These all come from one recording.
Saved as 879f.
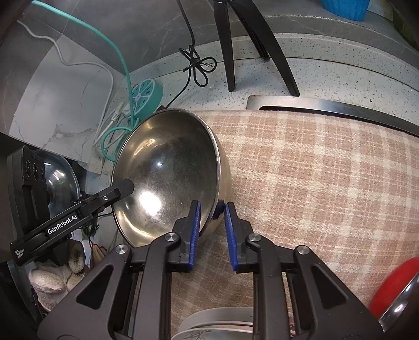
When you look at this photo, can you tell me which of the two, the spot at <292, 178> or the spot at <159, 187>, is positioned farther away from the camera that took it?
spot at <159, 187>

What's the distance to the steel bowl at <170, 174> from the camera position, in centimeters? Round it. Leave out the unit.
18

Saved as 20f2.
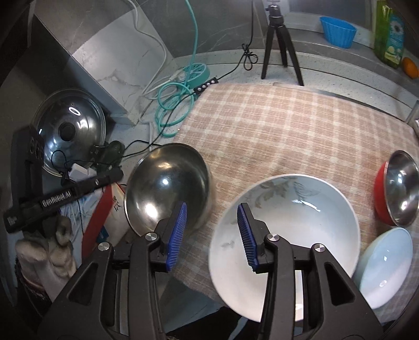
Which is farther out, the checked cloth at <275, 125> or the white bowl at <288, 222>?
checked cloth

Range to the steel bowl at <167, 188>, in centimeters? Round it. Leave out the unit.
23

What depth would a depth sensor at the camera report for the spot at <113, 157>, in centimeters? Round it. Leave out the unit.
44

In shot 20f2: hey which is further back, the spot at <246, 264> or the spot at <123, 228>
spot at <123, 228>

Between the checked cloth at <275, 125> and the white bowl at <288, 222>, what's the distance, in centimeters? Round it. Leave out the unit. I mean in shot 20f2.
17

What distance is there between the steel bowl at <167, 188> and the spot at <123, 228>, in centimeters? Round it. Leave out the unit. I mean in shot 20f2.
16

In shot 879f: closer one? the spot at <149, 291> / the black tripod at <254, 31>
spot at <149, 291>

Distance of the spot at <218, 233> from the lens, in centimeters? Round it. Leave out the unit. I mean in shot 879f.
17

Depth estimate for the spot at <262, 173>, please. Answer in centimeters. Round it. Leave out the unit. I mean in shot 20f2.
24

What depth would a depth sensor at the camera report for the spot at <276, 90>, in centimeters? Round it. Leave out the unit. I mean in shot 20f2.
30

